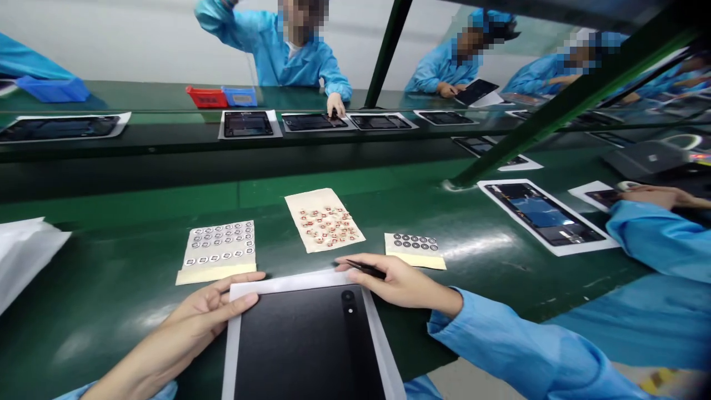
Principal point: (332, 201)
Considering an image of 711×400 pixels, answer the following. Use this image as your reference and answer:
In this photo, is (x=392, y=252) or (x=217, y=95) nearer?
(x=392, y=252)

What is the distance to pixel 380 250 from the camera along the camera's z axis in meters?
0.348

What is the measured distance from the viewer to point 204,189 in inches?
16.96

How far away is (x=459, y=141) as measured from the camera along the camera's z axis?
738 millimetres

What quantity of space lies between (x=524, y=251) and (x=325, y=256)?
0.431m

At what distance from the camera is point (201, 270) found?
0.293 metres

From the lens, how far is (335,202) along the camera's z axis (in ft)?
1.383

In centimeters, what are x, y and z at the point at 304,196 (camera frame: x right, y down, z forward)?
(-6.9, -1.7, 43.1)

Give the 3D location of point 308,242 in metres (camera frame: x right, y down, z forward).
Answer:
(-0.047, 0.107, 0.346)

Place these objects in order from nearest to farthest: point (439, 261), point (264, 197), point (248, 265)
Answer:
point (248, 265) → point (439, 261) → point (264, 197)

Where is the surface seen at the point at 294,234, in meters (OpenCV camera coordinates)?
(-0.078, 0.090, 0.357)

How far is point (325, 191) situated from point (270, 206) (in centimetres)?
13.9

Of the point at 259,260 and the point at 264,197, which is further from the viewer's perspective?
the point at 264,197

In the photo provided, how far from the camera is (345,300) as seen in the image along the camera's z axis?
0.227 m

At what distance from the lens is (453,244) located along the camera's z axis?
374mm

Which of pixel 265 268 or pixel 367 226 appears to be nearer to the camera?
pixel 265 268

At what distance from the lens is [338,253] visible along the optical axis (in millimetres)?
339

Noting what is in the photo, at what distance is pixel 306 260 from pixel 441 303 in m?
0.212

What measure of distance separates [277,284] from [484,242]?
0.433 m

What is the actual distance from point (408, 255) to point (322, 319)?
0.212 metres

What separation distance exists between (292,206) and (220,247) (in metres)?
0.170

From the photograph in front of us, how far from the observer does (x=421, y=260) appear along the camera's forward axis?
0.339 metres

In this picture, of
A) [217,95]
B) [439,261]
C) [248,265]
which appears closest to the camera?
[248,265]
